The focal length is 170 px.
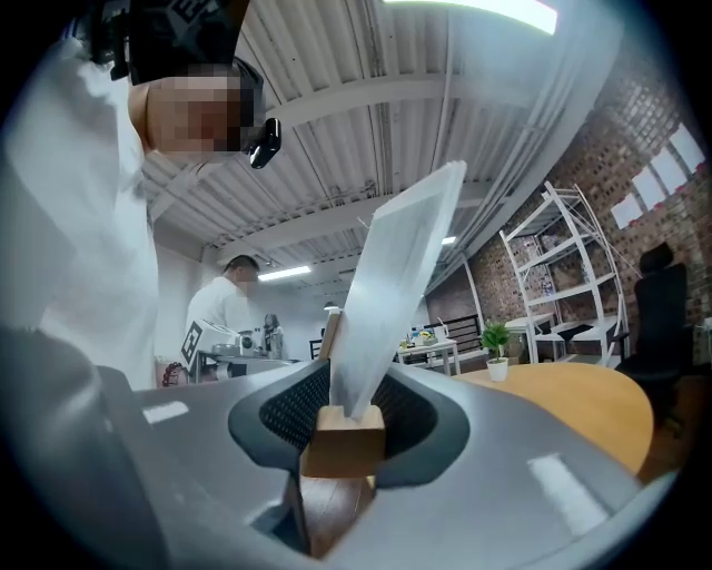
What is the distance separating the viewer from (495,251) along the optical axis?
2778mm

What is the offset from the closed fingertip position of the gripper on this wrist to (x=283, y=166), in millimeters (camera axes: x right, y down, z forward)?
(-873, -1455, 1669)

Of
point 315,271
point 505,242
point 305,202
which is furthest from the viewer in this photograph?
point 315,271

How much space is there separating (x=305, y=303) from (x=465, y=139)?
5680 mm

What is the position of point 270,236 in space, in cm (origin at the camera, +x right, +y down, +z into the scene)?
(-147.3, -75.4, 276.5)

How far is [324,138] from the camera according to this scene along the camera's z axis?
1524 millimetres

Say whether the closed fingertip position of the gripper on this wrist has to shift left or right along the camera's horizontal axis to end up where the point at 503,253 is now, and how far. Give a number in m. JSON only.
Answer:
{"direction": "right", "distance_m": 2.838}

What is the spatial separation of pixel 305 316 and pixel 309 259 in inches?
83.09

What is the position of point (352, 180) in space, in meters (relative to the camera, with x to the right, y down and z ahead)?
(-0.024, -1.379, 2.167)

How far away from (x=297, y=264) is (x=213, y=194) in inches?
110.84

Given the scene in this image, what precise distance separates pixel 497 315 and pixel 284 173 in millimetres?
4659

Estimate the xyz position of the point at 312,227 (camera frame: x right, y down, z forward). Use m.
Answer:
(-0.675, -0.831, 2.612)

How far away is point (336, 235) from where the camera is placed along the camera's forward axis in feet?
11.357

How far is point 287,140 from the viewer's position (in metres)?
1.469

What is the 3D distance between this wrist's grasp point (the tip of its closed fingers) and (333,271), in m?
4.422

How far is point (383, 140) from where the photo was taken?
161.3 centimetres

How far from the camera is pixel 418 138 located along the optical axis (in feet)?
5.167

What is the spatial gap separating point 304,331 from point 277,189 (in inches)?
173.53

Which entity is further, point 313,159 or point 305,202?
point 305,202

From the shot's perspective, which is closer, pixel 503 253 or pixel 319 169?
pixel 319 169

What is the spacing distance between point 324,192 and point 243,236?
6.279ft

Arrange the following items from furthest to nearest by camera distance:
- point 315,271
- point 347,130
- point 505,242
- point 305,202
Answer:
point 315,271 → point 305,202 → point 505,242 → point 347,130

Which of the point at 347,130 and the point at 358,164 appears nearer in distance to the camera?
the point at 347,130

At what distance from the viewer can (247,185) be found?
190.6 cm

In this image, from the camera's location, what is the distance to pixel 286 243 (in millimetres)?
2790

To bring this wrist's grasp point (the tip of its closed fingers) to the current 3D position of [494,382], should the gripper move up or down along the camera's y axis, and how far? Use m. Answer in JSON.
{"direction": "down", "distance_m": 0.471}

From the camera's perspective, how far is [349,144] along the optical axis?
1.627 meters
